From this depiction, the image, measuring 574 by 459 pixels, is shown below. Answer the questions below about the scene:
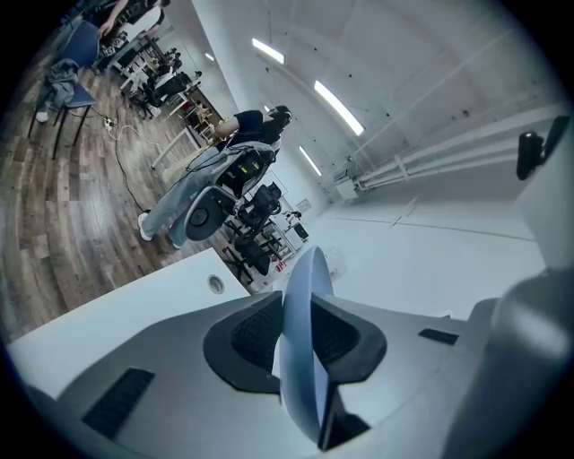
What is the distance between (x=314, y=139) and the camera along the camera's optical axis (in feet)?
13.800

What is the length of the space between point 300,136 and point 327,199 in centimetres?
270.2

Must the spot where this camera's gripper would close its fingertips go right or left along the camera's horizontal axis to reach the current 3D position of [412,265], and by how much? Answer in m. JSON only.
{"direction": "right", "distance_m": 0.981}

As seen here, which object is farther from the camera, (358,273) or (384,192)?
(384,192)

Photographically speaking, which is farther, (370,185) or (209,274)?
(370,185)

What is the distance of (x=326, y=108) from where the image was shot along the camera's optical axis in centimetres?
261.0

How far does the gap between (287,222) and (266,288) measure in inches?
63.65

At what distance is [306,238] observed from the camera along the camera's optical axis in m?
3.562

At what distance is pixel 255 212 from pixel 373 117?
2932mm

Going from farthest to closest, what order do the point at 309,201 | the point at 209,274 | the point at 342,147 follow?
1. the point at 309,201
2. the point at 342,147
3. the point at 209,274

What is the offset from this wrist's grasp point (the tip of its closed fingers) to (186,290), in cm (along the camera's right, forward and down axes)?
(-26.4, 16.0, 10.1)

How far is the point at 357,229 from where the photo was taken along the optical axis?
213.5 cm

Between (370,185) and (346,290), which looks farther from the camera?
(370,185)

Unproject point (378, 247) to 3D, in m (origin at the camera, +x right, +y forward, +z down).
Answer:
(1.004, 1.375, 0.230)

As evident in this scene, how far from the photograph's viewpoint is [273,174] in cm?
521.5

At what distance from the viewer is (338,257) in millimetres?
1465

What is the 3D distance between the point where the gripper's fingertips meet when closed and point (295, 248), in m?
3.049

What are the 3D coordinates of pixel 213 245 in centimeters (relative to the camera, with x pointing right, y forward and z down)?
(-108.3, 173.2, 24.4)

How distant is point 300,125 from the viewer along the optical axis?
4.189m

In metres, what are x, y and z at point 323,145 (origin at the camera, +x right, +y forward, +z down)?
(1.088, 4.044, -2.741)

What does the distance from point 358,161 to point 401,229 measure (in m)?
2.464

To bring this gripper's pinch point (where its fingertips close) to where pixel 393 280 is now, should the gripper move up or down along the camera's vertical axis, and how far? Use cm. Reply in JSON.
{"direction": "down", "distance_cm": 37.1}

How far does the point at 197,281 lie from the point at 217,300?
8.0 cm

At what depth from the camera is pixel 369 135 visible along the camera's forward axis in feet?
7.700

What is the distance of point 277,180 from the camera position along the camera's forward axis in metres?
5.235

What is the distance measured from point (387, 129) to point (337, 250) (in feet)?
8.311

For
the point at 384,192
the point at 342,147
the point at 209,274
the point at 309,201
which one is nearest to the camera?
the point at 209,274
